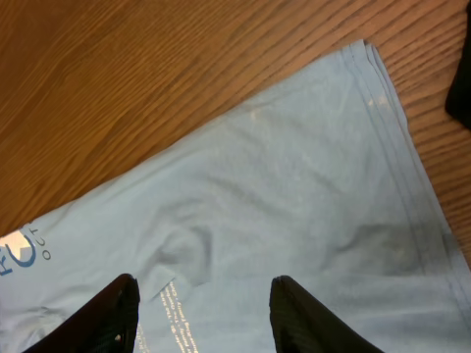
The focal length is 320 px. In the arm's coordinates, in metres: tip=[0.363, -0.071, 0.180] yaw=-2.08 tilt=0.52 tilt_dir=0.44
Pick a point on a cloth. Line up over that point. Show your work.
Cloth: pixel (287, 192)
Spot straight below the gripper: (300, 189)
Offset right in the picture ≈ -0.010 m
Offset up in the picture ≈ -0.003 m
Picture right, in the arm's axes = (cos(yaw), sin(yaw)) = (cos(-2.08), sin(-2.08)) = (-0.487, -0.873)
Picture up, in the arm's axes = (-sin(yaw), cos(yaw)) = (0.873, -0.487)
Move = offset right × picture right + offset up × picture up = -0.010 × (-0.487, -0.873) + (-0.003) × (0.873, -0.487) = (0.002, 0.010) m
New position = tip + move = (0.363, -0.071) + (0.002, 0.010) = (0.365, -0.061) m
Length of the move = √(0.002² + 0.010²) = 0.010 m
Lined up to begin with (within 0.02 m)? 0.010 < 0.02, so yes
